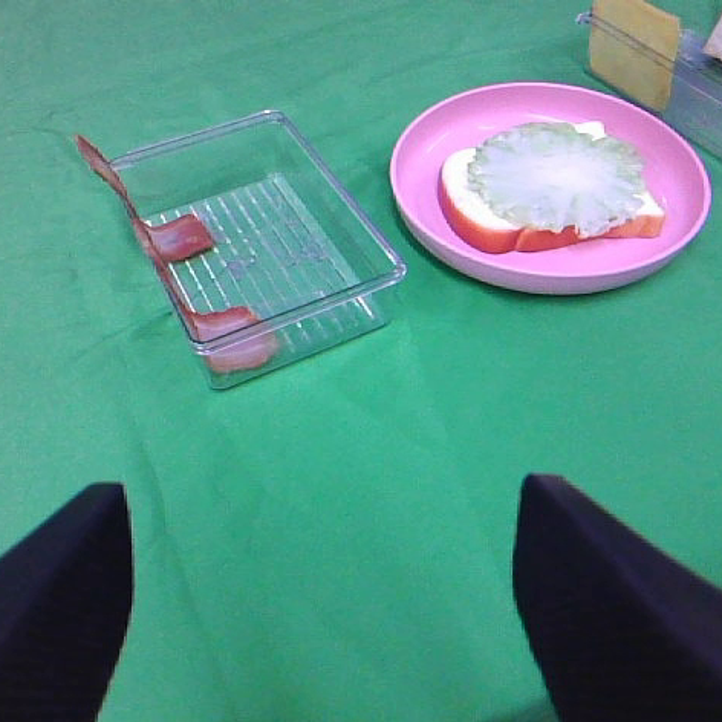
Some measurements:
Counting only the direction the gripper points, the plate located at (592, 266) is ahead of the jaw tips by 371 millimetres.
The plate located at (592, 266) lies to the gripper's right.
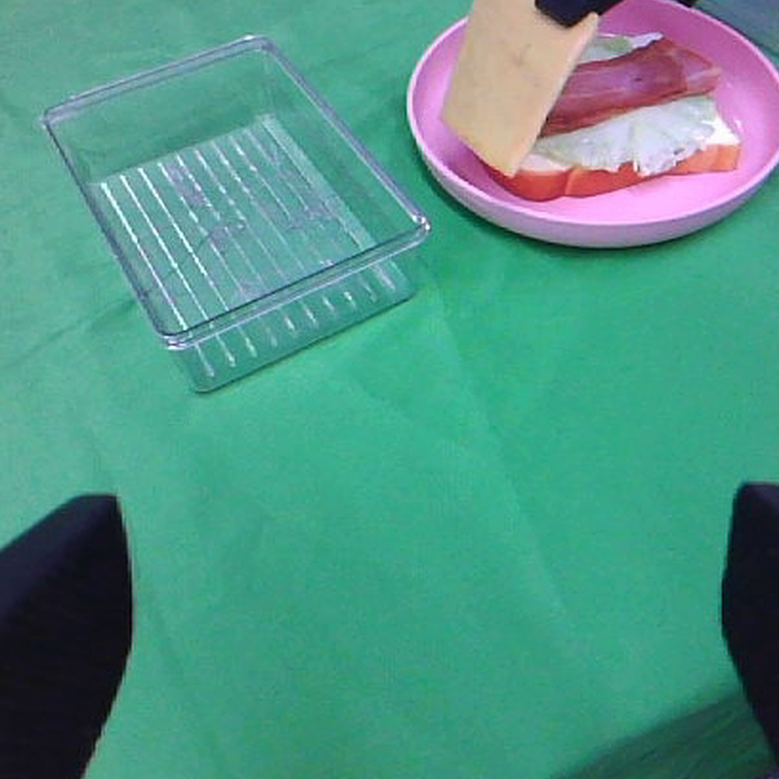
Counting only the direction the gripper points, the pink plate located at (667, 207) is ahead of the jaw tips by 386 millimetres.
The pink plate located at (667, 207) lies to the gripper's right.
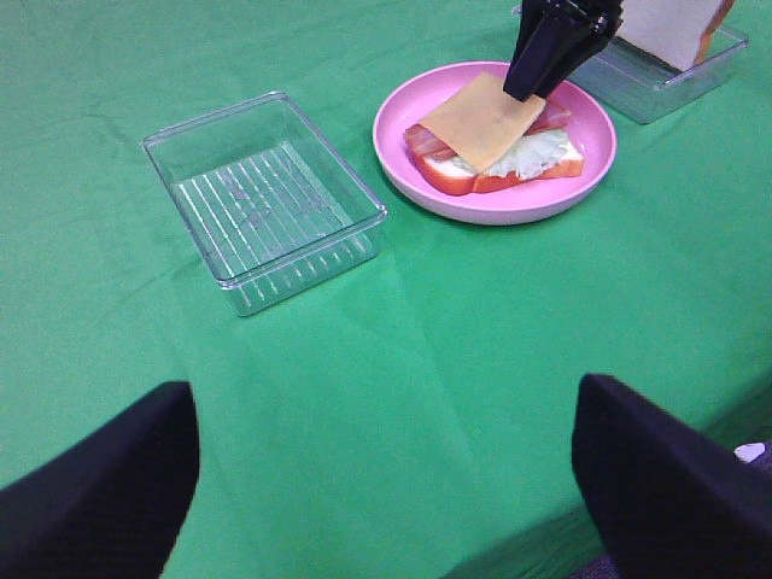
Counting only the direction the gripper points, the pink plate located at (537, 199) is ahead of the jaw tips by 386 millimetres.
The pink plate located at (537, 199) lies to the gripper's right.
